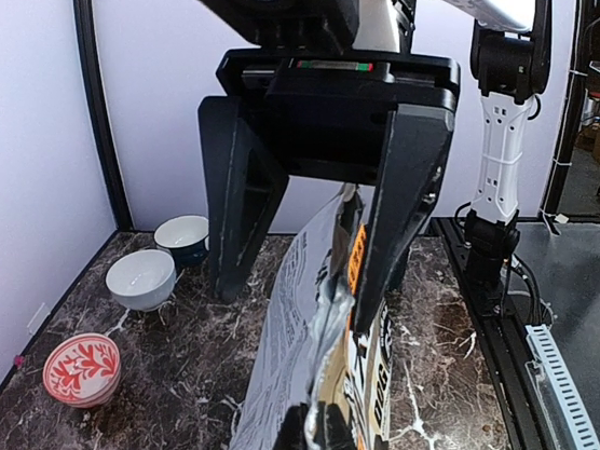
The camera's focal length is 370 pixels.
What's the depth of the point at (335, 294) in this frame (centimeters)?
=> The depth is 12.4 cm.
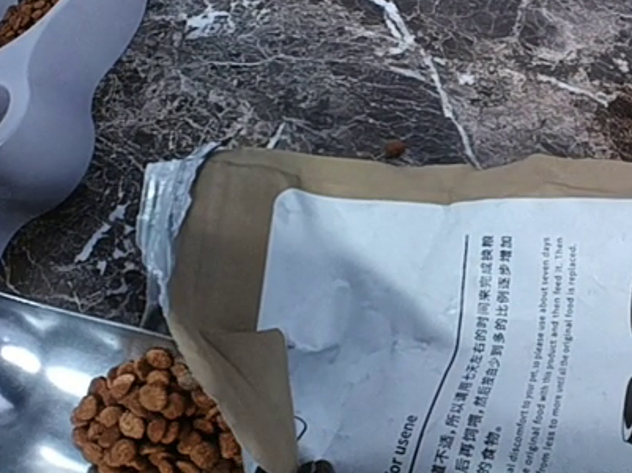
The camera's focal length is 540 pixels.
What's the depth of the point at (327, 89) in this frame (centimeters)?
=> The depth is 27.9 cm.
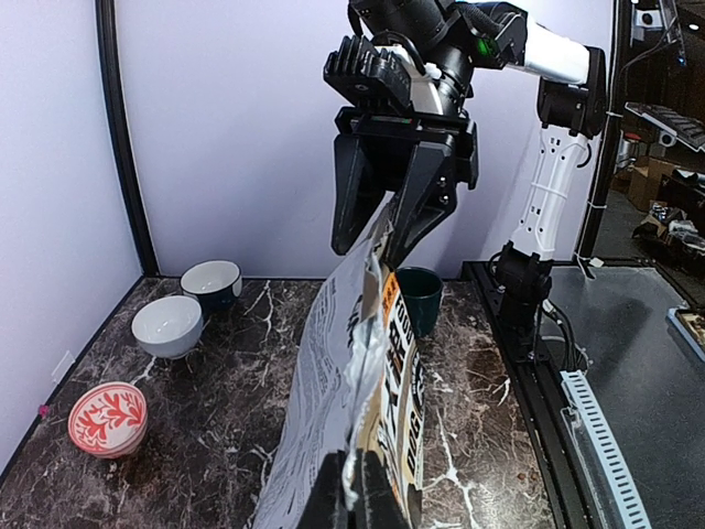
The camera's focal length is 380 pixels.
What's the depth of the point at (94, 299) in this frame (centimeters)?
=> The depth is 63.1 cm.
